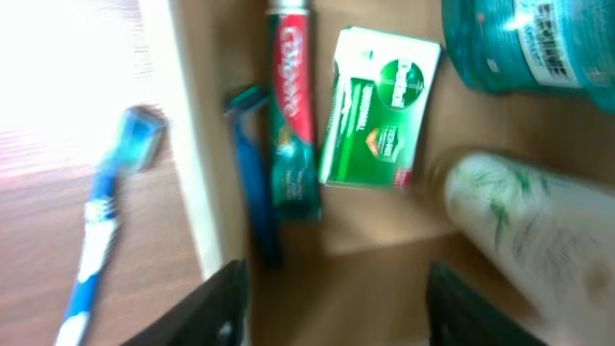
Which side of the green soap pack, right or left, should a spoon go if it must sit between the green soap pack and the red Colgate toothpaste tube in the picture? Left
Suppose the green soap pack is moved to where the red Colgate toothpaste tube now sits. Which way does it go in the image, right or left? Left
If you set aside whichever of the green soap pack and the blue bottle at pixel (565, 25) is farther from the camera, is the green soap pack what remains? No
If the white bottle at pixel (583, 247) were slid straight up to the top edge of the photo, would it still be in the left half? No
